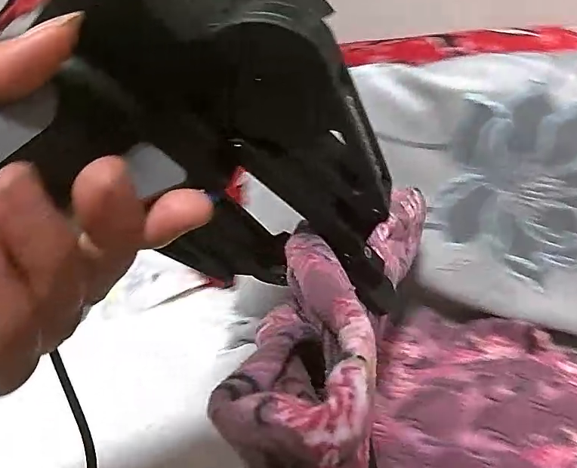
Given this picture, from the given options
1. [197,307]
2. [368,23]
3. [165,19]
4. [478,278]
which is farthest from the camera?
[368,23]

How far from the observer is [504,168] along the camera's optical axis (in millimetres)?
314

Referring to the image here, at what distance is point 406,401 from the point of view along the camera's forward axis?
27.1 cm

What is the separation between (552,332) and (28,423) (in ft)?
1.46

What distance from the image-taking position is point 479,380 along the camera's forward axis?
271mm

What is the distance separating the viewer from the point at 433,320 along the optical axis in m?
0.33

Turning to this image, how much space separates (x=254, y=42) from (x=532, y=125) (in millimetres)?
282

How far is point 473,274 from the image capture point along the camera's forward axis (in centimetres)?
31.1

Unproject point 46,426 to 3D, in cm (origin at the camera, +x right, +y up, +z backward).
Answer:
(-21.9, -15.8, -34.4)

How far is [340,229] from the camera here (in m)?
0.15

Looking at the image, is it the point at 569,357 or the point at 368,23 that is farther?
the point at 368,23

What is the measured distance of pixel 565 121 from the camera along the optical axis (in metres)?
0.29

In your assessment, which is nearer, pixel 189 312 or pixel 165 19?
pixel 165 19

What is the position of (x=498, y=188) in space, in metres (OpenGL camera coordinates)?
(0.151, 0.038, -0.315)

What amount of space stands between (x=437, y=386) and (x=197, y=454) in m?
0.17

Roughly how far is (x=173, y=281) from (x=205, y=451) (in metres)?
0.36

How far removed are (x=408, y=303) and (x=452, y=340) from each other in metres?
0.05

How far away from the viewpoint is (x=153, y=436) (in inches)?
12.18

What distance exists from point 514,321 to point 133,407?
0.31 metres

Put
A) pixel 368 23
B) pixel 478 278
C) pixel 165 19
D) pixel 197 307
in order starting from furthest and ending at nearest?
1. pixel 368 23
2. pixel 197 307
3. pixel 478 278
4. pixel 165 19

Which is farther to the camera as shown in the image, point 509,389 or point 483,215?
point 483,215

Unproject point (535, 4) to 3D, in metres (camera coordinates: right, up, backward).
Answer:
(0.345, 0.358, -0.555)

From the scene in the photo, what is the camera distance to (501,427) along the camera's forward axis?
0.23 metres
